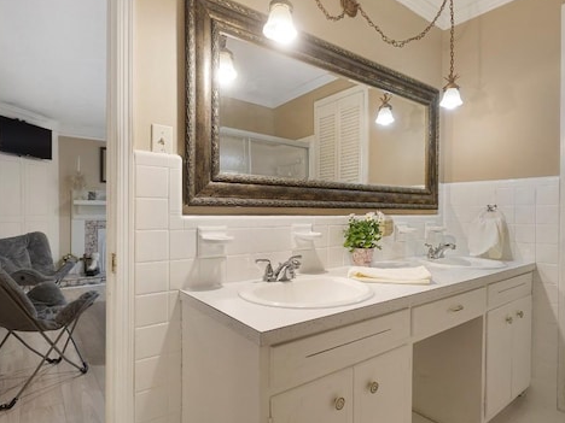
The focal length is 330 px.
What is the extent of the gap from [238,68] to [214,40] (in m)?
0.14

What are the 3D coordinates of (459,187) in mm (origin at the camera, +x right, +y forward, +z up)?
(1228, 2237, 165)

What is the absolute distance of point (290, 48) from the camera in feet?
5.16

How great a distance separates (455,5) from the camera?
2.17 m

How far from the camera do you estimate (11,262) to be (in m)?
3.61

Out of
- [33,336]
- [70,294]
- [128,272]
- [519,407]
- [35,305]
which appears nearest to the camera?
[128,272]

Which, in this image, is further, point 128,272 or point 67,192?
point 67,192

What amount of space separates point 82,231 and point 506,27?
19.2ft

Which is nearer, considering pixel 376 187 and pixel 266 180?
pixel 266 180

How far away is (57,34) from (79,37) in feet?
0.47

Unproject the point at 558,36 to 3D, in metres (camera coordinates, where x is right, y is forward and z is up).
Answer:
(1.57, 1.82, 0.99)

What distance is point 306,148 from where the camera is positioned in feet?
5.39

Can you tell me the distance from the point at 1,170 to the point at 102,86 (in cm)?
204

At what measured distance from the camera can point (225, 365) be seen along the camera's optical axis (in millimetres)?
1002

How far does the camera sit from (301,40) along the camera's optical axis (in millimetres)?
1601

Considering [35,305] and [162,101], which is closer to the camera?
[162,101]

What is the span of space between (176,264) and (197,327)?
0.24 m

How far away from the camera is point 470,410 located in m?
1.55

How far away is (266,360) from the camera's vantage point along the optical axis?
846 mm

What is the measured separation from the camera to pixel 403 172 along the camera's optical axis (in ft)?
6.82

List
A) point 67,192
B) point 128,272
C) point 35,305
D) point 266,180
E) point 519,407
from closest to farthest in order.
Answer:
point 128,272 → point 266,180 → point 519,407 → point 35,305 → point 67,192

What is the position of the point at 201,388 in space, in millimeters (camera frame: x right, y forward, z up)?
(-274, 1150, -607)

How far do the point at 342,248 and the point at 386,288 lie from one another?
0.47 metres
